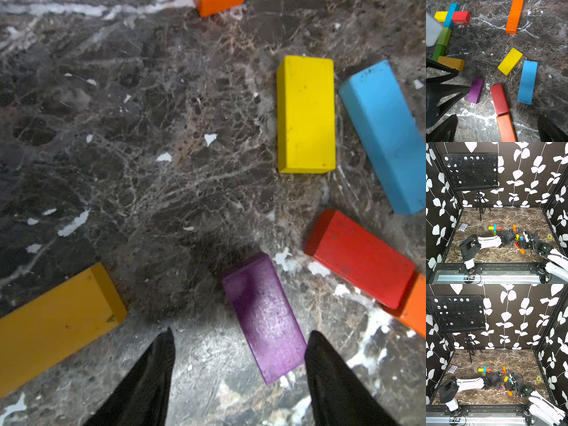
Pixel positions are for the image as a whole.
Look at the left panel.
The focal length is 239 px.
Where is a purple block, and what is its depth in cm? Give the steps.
Pixel: (263, 317)
Endpoints: (242, 264), (290, 371)
Apparent size = sqrt((290 - 242)**2 + (371 - 264)**2) = 117 px
Real size ~ 6.1 cm
Depth = focal length * real size / apparent size = 239 * 6.1 / 117 = 12.5 cm
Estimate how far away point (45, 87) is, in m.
0.128
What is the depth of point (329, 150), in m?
0.137
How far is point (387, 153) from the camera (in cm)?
14.4
